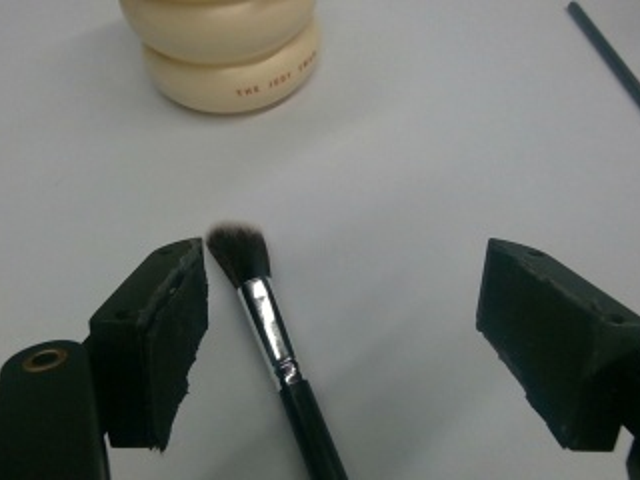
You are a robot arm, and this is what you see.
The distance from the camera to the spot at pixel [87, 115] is 25 cm.
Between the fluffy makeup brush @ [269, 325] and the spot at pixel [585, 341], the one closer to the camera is the spot at pixel [585, 341].
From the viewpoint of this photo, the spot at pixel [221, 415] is 16 cm away.
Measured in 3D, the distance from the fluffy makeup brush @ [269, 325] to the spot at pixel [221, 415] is 4 cm.
